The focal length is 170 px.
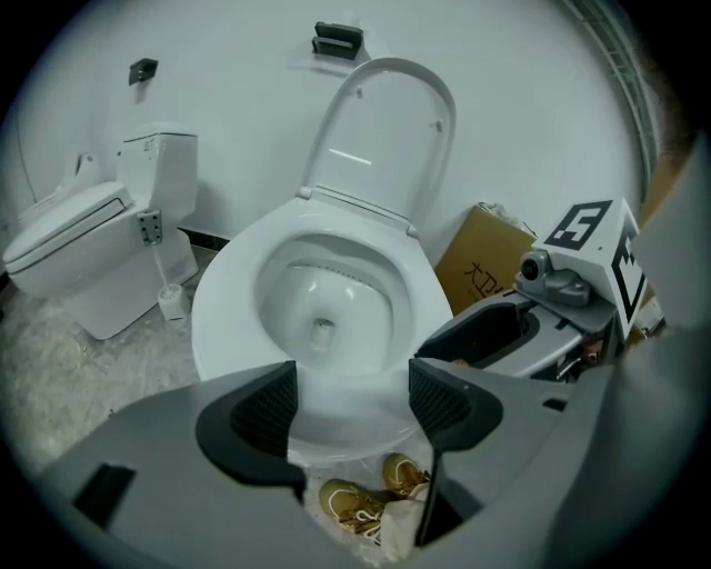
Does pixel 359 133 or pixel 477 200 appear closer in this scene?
pixel 359 133

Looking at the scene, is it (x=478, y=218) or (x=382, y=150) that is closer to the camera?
(x=382, y=150)

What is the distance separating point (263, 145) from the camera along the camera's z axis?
1.752 ft

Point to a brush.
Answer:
(167, 295)

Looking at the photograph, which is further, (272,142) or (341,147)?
(272,142)

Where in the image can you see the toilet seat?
(441, 117)

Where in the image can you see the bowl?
(222, 322)

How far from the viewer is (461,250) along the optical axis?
730 millimetres

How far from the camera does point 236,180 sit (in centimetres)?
60.6

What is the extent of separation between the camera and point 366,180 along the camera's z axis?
0.45m

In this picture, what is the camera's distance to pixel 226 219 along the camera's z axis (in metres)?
0.70

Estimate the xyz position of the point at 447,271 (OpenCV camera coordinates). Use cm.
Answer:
(47.9, -5.4, 80.4)

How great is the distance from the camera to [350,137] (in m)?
0.40

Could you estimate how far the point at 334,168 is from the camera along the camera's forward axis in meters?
0.43

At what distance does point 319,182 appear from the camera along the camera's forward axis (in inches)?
17.69

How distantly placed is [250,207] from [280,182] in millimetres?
195

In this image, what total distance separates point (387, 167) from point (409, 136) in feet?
0.40

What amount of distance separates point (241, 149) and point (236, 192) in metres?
0.20

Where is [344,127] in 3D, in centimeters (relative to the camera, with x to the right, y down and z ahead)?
(-2.9, -44.8, 38.1)

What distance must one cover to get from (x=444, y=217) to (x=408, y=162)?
407mm
